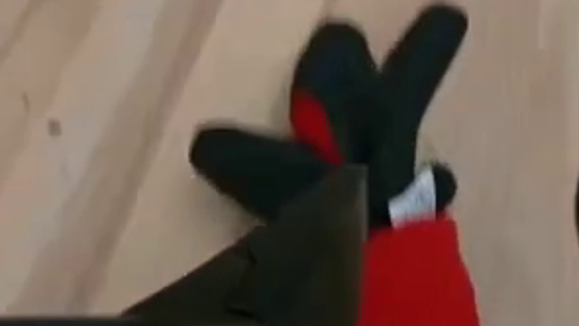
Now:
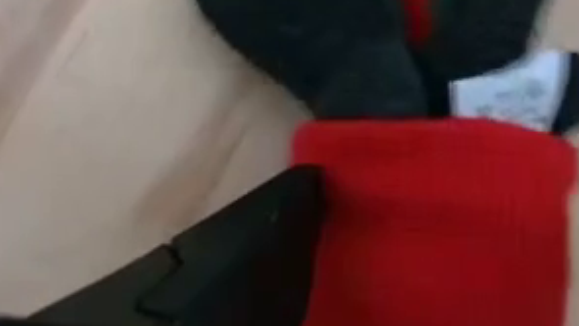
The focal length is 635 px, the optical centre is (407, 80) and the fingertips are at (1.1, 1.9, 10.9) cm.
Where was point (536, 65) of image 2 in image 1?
[421, 179]
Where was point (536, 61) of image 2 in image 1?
[421, 178]
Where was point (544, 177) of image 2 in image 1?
[441, 242]
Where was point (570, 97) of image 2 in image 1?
[438, 192]
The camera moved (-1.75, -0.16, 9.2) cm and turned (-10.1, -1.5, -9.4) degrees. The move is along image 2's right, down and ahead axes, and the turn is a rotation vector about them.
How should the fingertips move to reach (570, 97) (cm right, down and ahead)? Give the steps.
In image 1: (438, 192)
Lens distortion: small
Without the rotation = (438, 192) rotated by (10.1, 1.5, 9.4) degrees = (445, 84)
Parallax in x = 445 − 570 = -125 px
Pixels from centre = 445 − 407 = 38 px
Depth = (focal length × move right − pixels from centre × move ahead) / parallax = (635 × (-1.75) − 38 × 9.2) / (-125) = (-1111.25 − 349.6) / (-125) = -1460.85 / (-125) = 11.7 cm
Right of the camera = (x − centre x) × depth / focal length = (570 − 407) × 11.7 / 635 = 3.0 cm
Down from the camera = (y − centre y) × depth / focal length = (97 − 80) × 11.7 / 635 = 0.3 cm
From the fingertips = (right, down, depth) − fingertips = (3.0, 0.3, 11.7) − (1.1, 1.9, 10.9) = (1.9, -1.6, 0.8) cm
Between the fingers? maybe
